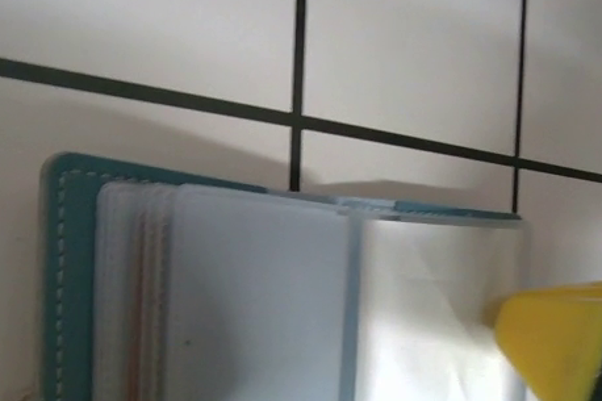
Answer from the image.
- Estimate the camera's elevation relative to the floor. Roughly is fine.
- It's 12 cm up.
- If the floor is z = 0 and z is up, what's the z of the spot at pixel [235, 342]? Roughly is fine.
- Its height is 3 cm.
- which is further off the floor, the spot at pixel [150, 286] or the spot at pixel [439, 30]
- It's the spot at pixel [150, 286].
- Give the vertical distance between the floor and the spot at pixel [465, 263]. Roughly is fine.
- It's 2 cm up.
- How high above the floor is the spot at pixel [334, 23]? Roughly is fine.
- Its height is 0 cm.
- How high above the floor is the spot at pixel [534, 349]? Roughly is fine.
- It's 4 cm up.
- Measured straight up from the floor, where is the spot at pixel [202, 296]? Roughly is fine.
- Its height is 3 cm.
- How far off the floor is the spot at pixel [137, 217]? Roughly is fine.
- Its height is 2 cm.
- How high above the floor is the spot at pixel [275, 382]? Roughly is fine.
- It's 2 cm up.
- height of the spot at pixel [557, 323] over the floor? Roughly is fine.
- It's 5 cm up.
